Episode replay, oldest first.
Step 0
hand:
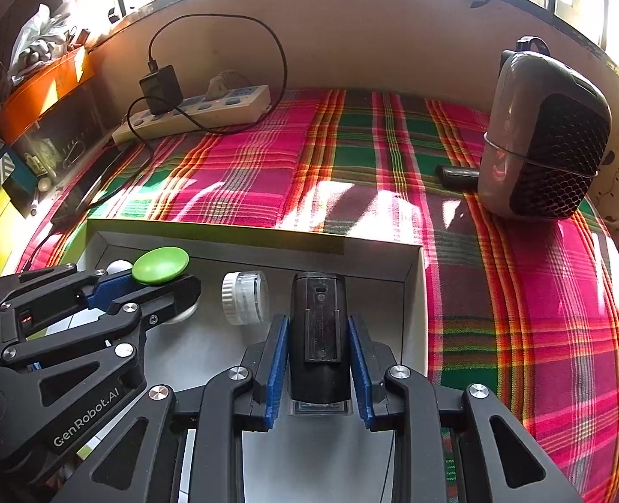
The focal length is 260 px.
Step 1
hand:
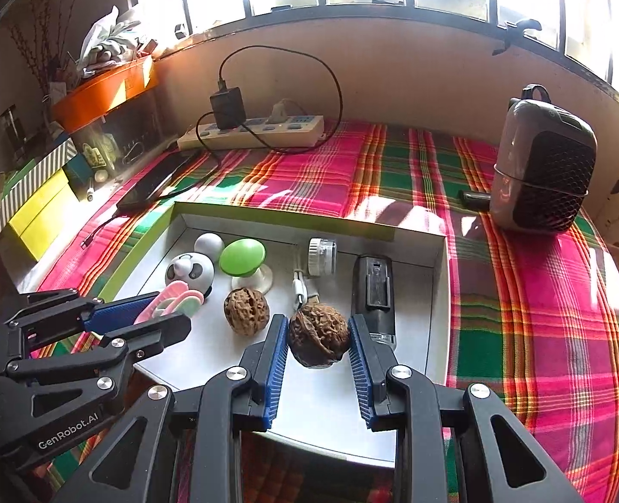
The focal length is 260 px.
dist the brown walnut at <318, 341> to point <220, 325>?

About 10.0 centimetres.

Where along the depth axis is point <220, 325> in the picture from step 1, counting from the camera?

About 17.5 centimetres.

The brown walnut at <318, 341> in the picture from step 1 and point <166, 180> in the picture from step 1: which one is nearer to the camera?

The brown walnut at <318, 341> in the picture from step 1.

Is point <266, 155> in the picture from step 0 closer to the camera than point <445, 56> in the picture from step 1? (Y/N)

Y.

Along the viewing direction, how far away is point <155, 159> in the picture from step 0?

About 26.6 centimetres.

